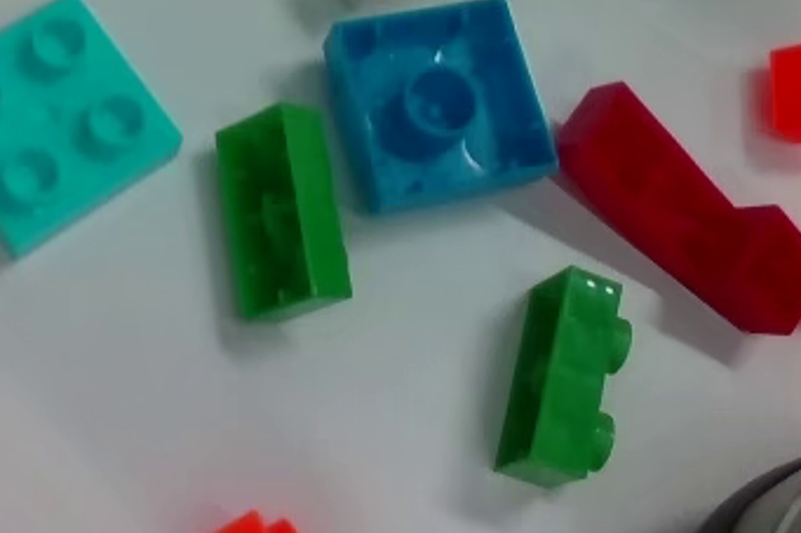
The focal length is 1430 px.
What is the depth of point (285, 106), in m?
0.22
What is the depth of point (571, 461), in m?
0.22
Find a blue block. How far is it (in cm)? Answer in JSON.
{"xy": [435, 95], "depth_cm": 24.0}
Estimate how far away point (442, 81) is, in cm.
24.0
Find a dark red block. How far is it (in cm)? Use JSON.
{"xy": [748, 264], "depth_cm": 24.0}
